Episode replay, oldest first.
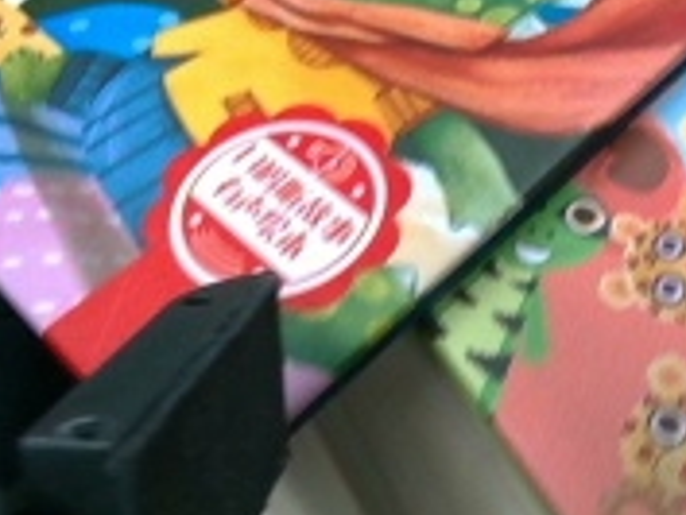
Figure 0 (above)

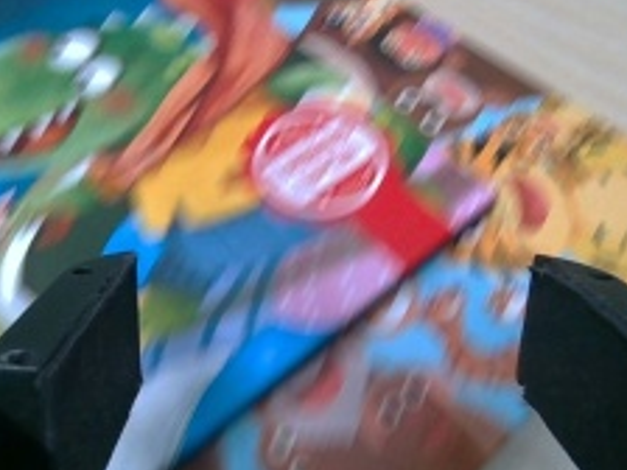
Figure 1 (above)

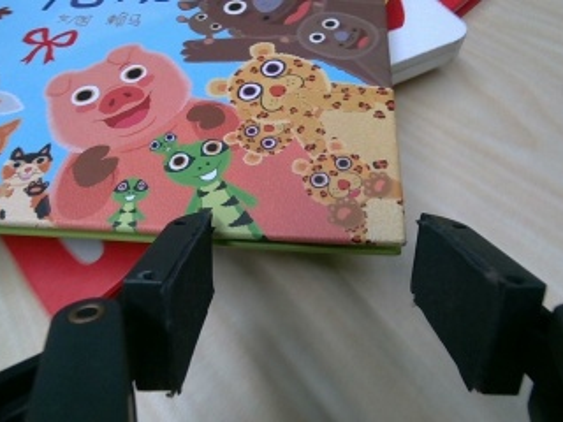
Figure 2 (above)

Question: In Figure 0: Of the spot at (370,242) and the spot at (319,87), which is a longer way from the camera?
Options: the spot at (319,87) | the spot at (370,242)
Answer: the spot at (319,87)

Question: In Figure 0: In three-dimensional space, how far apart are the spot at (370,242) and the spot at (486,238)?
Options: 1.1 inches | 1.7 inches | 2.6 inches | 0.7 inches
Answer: 0.7 inches

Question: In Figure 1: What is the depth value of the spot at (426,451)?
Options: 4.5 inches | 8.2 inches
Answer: 4.5 inches

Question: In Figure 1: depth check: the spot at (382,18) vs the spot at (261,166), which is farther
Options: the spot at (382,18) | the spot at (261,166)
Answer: the spot at (382,18)

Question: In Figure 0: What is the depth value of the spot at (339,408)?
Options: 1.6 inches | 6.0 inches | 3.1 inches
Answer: 6.0 inches

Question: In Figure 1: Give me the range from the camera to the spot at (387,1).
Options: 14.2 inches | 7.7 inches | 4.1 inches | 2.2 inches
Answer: 7.7 inches

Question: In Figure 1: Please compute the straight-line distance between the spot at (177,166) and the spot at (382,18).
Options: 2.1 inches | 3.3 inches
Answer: 3.3 inches

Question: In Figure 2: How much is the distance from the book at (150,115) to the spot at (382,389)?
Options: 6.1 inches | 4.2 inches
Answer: 4.2 inches

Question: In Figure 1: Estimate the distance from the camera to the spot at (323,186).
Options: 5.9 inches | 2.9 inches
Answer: 5.9 inches

